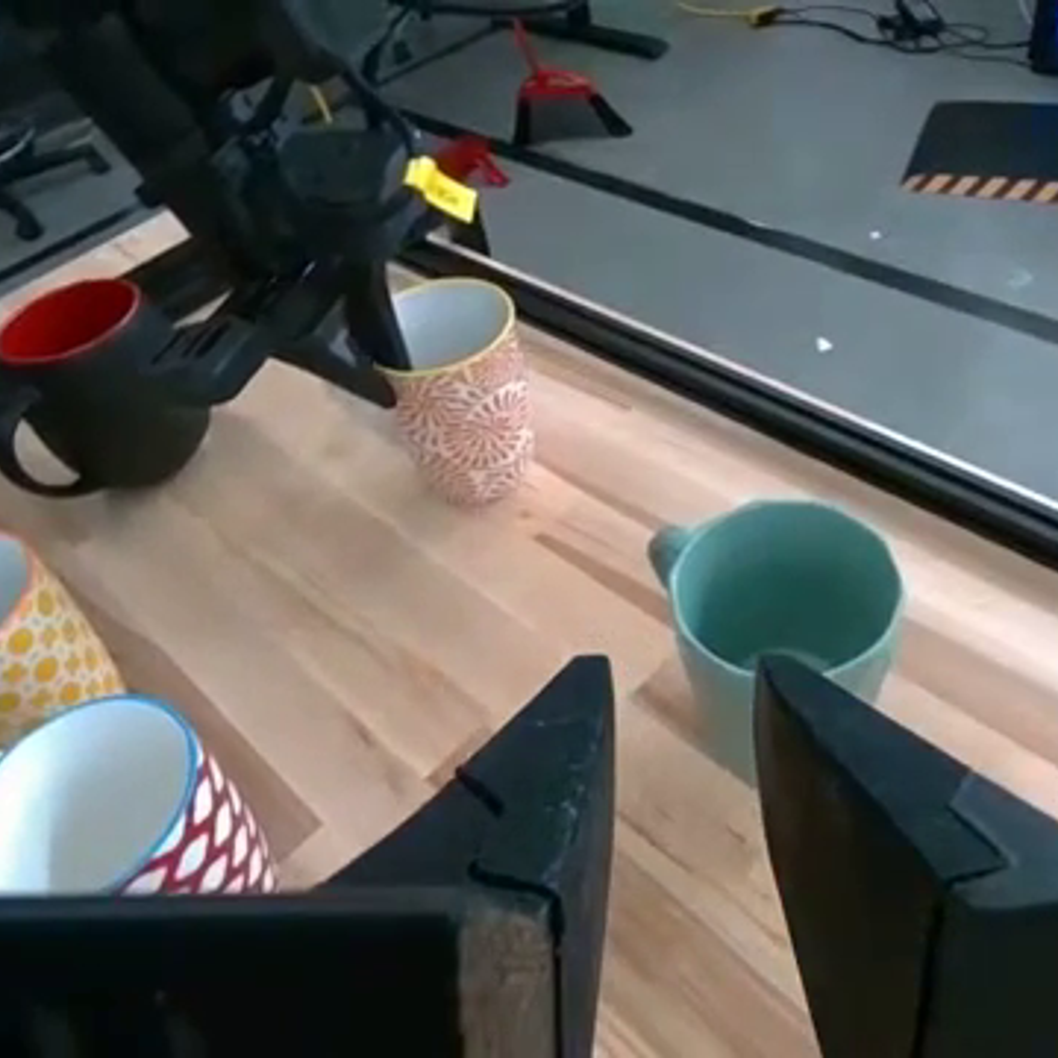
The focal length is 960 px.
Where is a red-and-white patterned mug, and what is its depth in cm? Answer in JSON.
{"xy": [462, 409], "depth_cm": 49.0}
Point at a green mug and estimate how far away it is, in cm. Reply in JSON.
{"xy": [783, 583], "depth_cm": 41.5}
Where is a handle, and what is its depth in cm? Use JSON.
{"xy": [1, 439], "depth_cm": 53.3}
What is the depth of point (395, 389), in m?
0.482
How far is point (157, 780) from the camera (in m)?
0.353
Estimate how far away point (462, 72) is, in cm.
326.4
